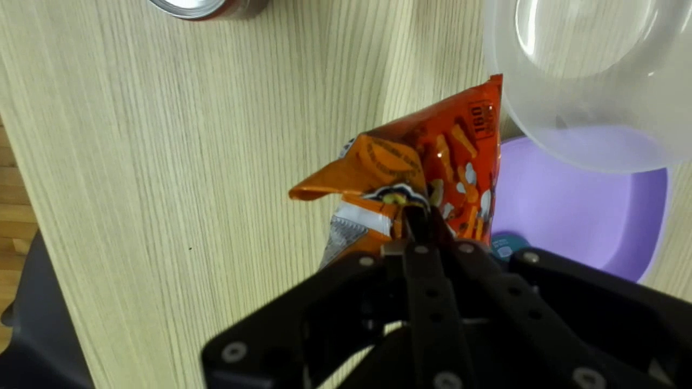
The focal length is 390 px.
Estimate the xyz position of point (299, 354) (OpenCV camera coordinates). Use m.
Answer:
(-0.011, 0.035, 0.085)

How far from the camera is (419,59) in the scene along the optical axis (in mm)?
311

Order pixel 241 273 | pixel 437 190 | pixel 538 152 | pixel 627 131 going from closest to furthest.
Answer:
pixel 437 190, pixel 627 131, pixel 538 152, pixel 241 273

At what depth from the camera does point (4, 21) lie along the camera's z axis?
0.972ft

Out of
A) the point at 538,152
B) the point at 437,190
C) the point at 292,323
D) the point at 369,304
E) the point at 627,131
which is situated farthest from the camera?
the point at 538,152

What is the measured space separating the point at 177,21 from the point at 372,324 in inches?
11.04

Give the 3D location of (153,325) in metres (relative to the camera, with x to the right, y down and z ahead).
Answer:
(-0.205, 0.142, 0.414)

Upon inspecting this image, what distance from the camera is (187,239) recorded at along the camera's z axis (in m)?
0.373

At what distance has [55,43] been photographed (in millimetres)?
303

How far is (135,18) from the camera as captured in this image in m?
0.297

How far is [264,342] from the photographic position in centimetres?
8.7

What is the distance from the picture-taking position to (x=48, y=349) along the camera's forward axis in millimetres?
783

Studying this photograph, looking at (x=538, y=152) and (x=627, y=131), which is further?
(x=538, y=152)

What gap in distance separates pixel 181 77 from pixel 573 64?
31.1cm

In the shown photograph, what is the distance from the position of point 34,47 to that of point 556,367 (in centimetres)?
39.0

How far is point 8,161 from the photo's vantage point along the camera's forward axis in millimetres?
1090

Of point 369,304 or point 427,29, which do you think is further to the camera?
point 427,29

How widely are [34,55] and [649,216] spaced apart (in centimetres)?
52.6

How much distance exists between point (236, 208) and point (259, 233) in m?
0.031

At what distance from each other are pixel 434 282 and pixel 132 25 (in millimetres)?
310

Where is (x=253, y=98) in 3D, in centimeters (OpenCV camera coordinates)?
(-7.8, -7.5, 32.1)

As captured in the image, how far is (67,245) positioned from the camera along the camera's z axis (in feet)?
1.226

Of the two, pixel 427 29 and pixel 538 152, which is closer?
pixel 427 29
